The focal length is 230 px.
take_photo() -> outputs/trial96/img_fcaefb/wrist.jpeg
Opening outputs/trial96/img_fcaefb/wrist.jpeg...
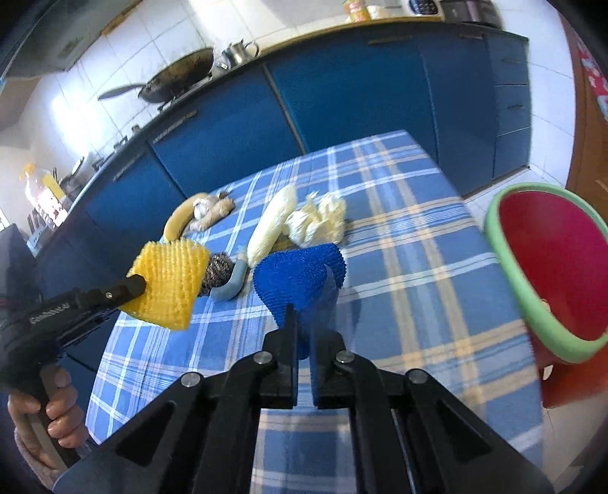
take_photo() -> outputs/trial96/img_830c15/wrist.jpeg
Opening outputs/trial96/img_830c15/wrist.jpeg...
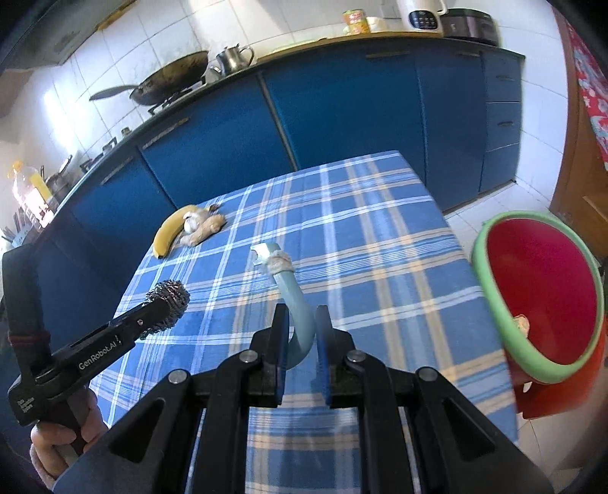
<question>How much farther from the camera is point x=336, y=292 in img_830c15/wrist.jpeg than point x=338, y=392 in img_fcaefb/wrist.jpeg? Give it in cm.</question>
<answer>16.1 centimeters.</answer>
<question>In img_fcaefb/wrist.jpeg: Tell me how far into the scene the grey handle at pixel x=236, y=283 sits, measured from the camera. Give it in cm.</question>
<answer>23.9 centimeters.</answer>
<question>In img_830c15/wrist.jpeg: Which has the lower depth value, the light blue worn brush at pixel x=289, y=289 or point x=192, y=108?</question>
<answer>The light blue worn brush at pixel x=289, y=289.</answer>
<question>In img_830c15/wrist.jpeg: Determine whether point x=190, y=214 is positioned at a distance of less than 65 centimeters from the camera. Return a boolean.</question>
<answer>True</answer>
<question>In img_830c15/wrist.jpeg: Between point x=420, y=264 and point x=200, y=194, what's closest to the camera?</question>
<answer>Point x=420, y=264.</answer>
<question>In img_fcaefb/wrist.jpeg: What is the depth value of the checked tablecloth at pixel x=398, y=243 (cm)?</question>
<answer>20.6 centimeters.</answer>
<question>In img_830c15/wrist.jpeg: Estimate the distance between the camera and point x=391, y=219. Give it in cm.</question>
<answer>26.9 centimeters.</answer>
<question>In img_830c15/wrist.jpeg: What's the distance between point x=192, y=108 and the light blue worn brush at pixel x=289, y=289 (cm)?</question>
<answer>58.4 centimeters.</answer>
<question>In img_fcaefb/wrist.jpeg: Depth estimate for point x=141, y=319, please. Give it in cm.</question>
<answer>16.2 centimeters.</answer>
